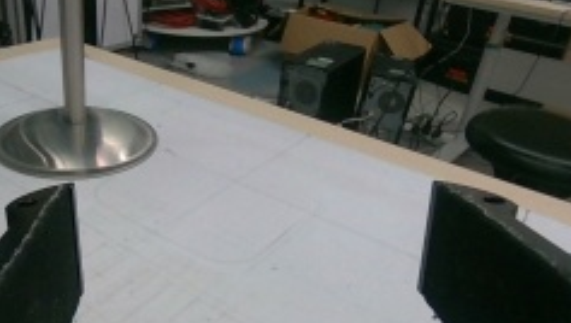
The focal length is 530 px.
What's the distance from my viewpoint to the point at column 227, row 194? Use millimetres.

Approx. 411 millimetres

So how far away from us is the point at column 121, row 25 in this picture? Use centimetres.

Approx. 215.7 centimetres

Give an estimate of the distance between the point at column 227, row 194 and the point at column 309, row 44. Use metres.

Approx. 2.567 metres

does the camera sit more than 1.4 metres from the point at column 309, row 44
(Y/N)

Y

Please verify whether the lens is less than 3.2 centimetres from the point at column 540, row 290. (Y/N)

N

